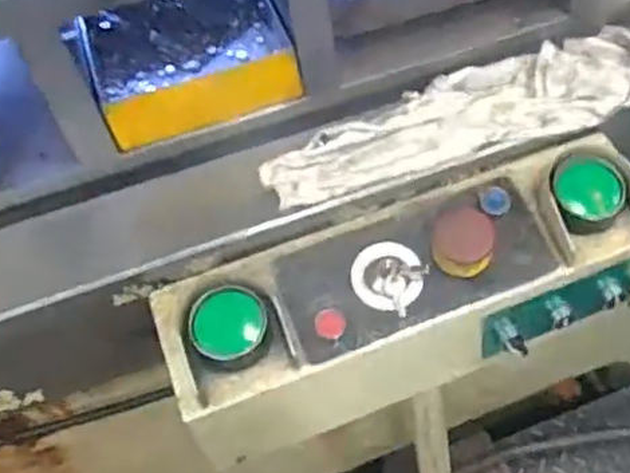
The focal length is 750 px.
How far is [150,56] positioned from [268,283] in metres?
0.330

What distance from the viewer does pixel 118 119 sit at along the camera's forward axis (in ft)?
2.545

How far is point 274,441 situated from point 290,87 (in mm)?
369

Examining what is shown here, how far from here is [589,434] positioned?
147.0cm

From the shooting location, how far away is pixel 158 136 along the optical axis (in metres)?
0.800

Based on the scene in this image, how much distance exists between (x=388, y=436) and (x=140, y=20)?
30.57 inches

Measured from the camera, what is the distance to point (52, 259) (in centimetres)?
80.6

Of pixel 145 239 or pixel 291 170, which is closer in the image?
pixel 291 170

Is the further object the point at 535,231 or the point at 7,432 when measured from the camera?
the point at 7,432

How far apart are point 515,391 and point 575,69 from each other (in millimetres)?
730

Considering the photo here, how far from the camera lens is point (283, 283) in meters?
0.741

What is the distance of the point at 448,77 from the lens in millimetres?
824

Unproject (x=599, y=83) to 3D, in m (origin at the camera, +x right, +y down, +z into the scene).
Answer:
(0.303, -0.162, 0.768)

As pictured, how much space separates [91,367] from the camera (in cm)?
86.6

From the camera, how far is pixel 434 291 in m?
0.713

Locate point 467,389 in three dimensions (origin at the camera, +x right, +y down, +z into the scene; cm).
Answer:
(27.6, 27.5, 132.3)

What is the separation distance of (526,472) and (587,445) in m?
0.142

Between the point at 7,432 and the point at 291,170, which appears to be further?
the point at 7,432

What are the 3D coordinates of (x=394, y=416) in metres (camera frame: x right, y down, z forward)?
(0.134, 0.297, 1.225)

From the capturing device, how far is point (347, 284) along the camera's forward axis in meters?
0.726

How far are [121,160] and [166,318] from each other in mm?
185
